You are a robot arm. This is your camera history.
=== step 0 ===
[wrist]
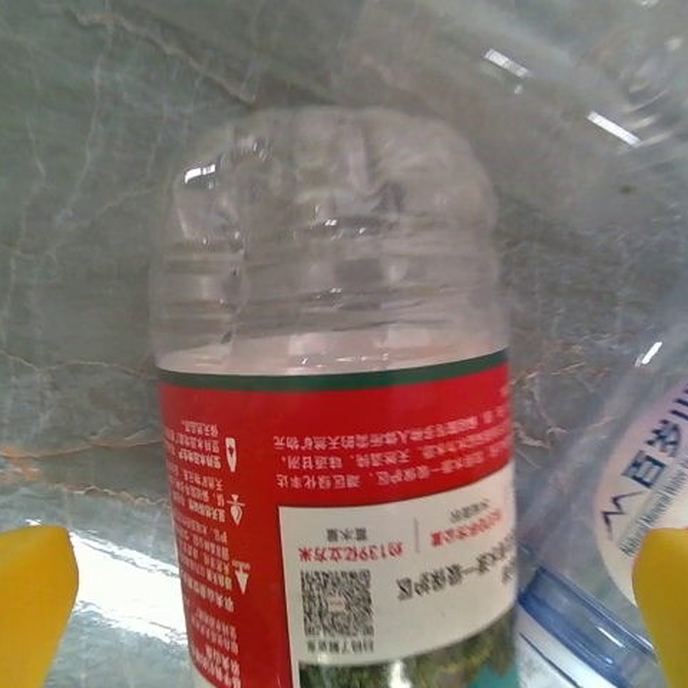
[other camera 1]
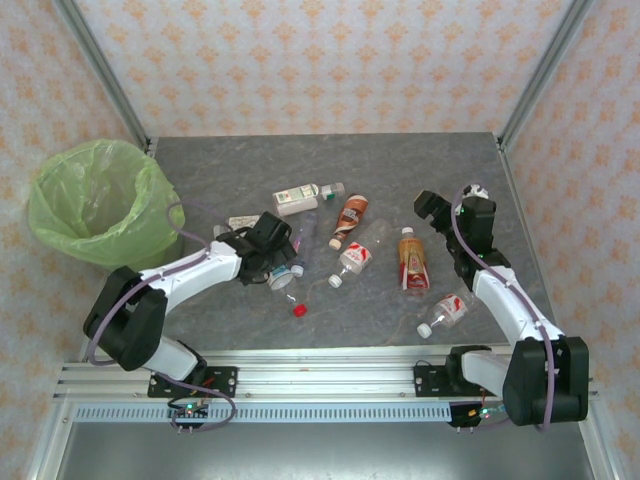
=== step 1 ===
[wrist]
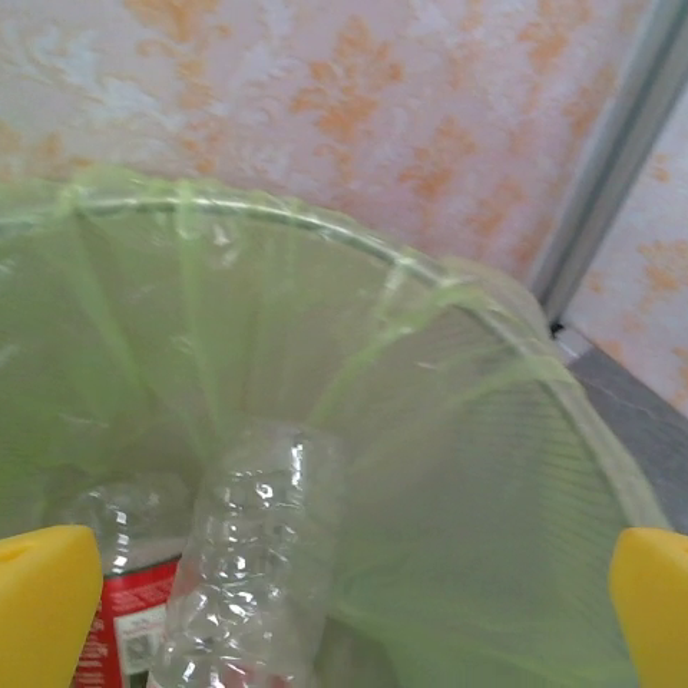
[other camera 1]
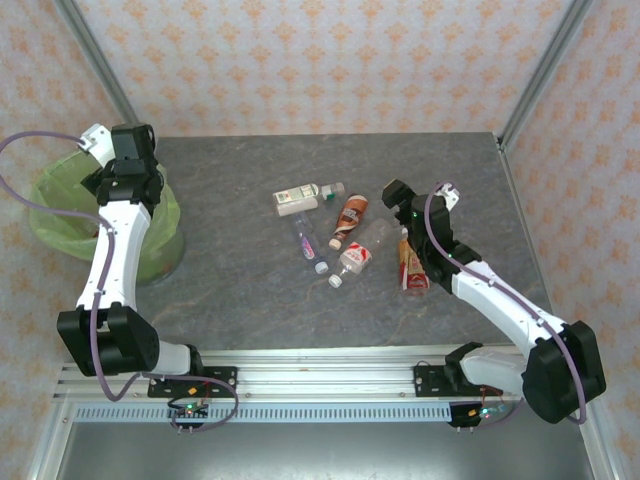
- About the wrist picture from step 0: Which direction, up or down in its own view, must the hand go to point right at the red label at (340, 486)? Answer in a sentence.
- To aim directly at the red label at (340, 486), the end effector must shift, in its own camera frame, up.
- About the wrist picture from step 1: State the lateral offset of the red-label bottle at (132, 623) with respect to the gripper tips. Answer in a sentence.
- For the fingers to line up with the red-label bottle at (132, 623), the hand should shift 0.095 metres left.
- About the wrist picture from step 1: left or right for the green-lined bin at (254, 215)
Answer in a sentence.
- Relative to my fingers, the green-lined bin at (254, 215) is on my left.
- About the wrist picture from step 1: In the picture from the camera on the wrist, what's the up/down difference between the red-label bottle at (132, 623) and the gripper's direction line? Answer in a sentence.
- In the eye-in-hand camera, the up/down gap between the gripper's aim and the red-label bottle at (132, 623) is 0.141 metres down.
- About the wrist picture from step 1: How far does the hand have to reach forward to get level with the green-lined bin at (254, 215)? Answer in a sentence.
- Counting only the direction the gripper points, the green-lined bin at (254, 215) is ahead of the jaw tips by 0.120 metres.
